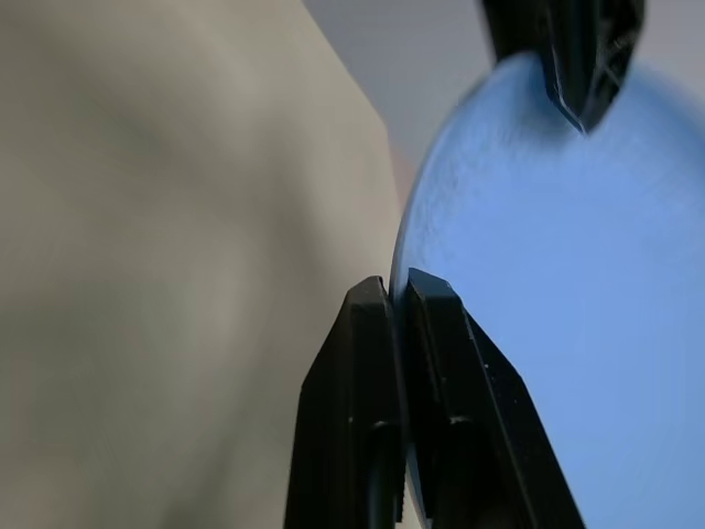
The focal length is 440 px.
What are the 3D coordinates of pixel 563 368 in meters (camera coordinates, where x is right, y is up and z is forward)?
(0.065, -0.031, 0.130)

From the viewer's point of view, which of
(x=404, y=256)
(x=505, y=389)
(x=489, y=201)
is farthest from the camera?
(x=489, y=201)

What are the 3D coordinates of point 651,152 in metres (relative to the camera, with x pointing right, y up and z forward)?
(0.113, 0.042, 0.160)

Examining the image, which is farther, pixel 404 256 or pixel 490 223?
pixel 490 223

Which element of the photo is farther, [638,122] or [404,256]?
[638,122]

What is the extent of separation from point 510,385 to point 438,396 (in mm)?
12

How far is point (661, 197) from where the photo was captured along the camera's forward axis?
0.164 m

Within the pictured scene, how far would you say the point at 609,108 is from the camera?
14.5 centimetres

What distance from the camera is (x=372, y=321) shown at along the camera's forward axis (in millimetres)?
74

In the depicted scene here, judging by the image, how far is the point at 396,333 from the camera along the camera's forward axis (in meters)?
0.072

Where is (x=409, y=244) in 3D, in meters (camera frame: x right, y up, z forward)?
(0.013, 0.004, 0.094)

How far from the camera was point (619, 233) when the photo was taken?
0.156 meters

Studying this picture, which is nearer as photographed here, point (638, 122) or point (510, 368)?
point (510, 368)

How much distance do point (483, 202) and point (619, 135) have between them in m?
0.070

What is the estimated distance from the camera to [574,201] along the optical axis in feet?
0.482

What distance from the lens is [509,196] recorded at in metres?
0.133

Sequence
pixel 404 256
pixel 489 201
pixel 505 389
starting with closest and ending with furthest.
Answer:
pixel 505 389 → pixel 404 256 → pixel 489 201

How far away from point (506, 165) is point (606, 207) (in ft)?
0.167

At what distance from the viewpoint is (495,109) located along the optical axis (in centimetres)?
12.5

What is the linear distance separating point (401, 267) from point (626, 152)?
120mm

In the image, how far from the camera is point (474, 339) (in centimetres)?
6.9

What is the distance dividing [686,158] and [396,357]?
0.162 m

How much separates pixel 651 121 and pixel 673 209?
36 mm
